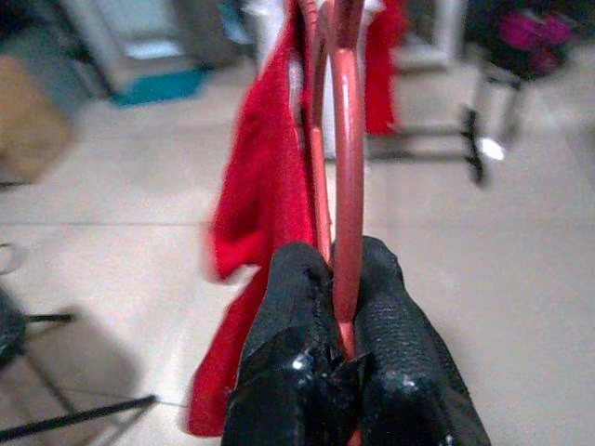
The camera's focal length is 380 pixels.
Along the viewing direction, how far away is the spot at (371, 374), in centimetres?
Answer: The camera is 5.9 centimetres from the spot at (371, 374).
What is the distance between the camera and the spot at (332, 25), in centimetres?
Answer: Around 7.1 centimetres.
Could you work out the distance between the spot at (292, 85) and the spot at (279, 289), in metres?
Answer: About 0.121 metres, straight-line.
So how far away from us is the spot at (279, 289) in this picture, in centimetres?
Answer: Roughly 6.9 centimetres.
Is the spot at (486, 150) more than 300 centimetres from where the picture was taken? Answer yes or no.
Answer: no
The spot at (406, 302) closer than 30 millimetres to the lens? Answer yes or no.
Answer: no
